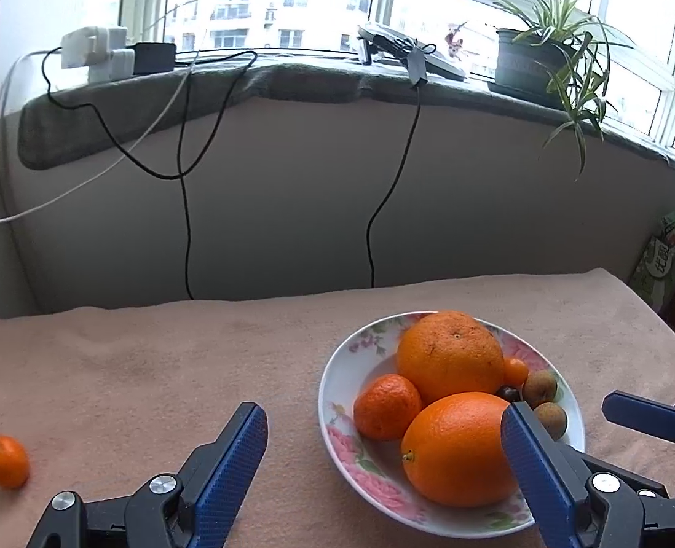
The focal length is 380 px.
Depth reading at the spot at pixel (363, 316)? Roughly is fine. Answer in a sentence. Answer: Looking through the camera, the spot at pixel (363, 316) is about 33 cm away.
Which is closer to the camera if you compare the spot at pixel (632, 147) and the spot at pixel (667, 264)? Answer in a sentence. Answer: Comparing how far the spot at pixel (632, 147) and the spot at pixel (667, 264) are from the camera, the nearer is the spot at pixel (632, 147).
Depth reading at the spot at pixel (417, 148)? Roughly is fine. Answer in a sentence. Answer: The z-distance from the camera to the spot at pixel (417, 148) is 44 cm.
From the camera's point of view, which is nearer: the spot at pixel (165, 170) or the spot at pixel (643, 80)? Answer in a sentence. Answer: The spot at pixel (165, 170) and the spot at pixel (643, 80) differ in depth, and the closer of them is the spot at pixel (165, 170).
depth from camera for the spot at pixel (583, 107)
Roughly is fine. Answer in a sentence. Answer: From the viewpoint of this photo, the spot at pixel (583, 107) is 36 cm away.
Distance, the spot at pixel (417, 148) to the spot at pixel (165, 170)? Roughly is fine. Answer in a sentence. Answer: The spot at pixel (417, 148) and the spot at pixel (165, 170) sit about 30 cm from each other.
